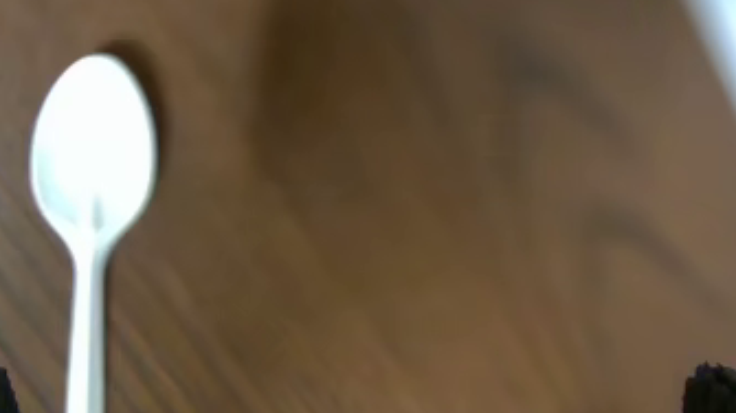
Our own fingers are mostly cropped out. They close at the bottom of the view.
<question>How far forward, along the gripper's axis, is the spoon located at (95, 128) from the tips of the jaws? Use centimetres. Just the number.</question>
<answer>14.1</answer>
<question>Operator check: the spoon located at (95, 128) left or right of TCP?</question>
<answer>left</answer>
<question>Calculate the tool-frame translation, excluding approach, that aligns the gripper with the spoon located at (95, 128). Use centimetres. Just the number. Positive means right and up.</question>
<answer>(-8.0, -2.2)</answer>
